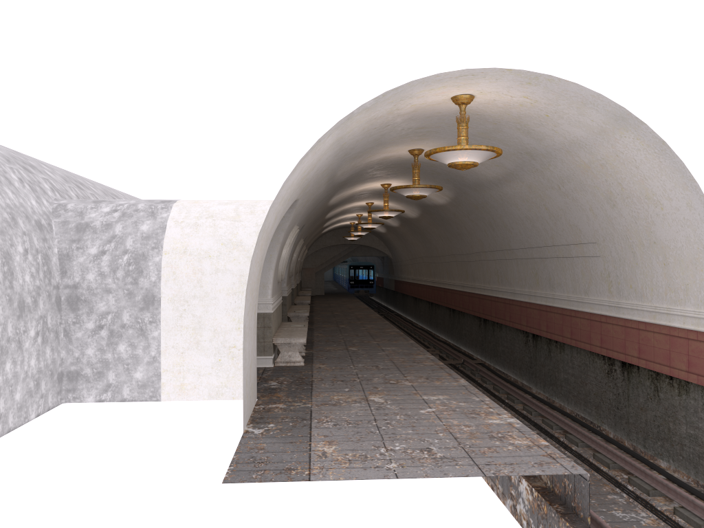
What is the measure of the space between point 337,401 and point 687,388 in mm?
4642

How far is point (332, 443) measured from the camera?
6226 millimetres

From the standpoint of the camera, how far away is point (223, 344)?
8.24 meters

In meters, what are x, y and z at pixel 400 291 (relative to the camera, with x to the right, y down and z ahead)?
(2.72, 1.56, 34.20)

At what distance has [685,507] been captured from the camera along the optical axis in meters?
6.84

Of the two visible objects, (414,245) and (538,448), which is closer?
(538,448)

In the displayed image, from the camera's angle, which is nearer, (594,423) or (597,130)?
(597,130)

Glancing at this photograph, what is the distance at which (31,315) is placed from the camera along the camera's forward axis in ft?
23.8

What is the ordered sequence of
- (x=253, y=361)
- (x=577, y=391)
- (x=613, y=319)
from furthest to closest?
(x=577, y=391), (x=613, y=319), (x=253, y=361)

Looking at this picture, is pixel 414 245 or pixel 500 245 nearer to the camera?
pixel 500 245

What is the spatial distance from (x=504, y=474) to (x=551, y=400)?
782cm

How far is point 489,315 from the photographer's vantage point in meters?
16.8

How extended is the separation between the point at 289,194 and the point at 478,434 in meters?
3.74

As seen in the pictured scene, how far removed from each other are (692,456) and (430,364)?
4.41m

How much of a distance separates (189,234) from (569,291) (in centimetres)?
711

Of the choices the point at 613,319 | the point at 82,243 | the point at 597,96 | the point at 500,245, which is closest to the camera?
the point at 597,96

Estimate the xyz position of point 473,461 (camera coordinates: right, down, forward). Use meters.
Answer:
(1.12, 1.82, 5.62)

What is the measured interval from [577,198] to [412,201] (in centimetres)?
927

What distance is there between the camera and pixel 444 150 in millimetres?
7585

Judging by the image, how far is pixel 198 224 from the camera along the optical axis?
858cm

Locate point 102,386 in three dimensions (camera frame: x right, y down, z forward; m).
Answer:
(-3.34, 1.64, 8.14)

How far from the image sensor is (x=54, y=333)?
7858 millimetres

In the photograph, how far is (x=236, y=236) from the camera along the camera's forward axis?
848 cm
